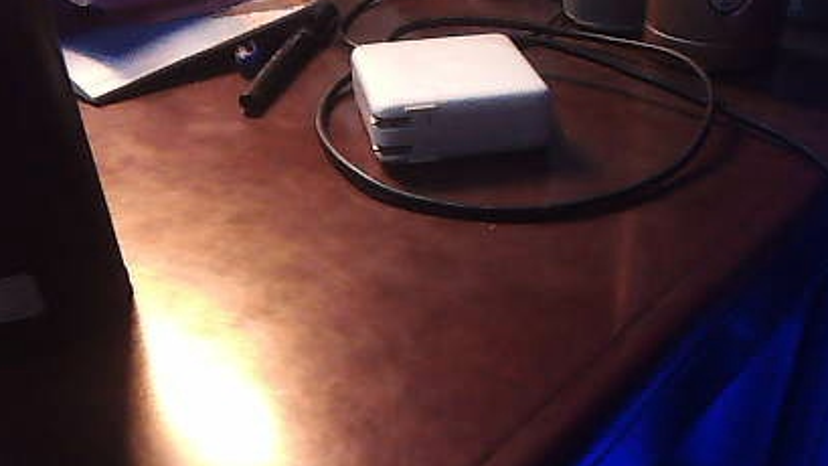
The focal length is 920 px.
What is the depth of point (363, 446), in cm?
26.9
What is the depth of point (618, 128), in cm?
44.0
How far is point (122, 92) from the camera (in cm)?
46.4
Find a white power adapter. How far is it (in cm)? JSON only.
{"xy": [454, 94], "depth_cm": 40.2}
